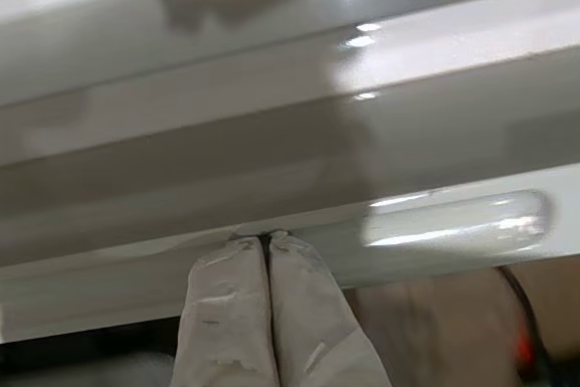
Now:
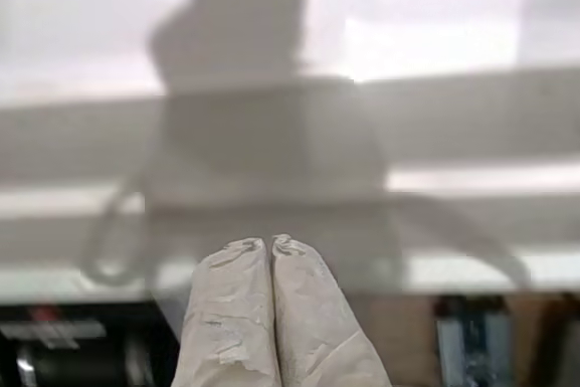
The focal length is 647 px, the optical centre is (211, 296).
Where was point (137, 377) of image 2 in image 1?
out of view
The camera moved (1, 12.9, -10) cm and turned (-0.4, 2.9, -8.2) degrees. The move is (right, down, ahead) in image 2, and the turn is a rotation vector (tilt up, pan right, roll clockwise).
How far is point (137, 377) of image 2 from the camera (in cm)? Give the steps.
In image 1: out of view, so can't triangulate
Depth by eye ≈ 80.0 cm
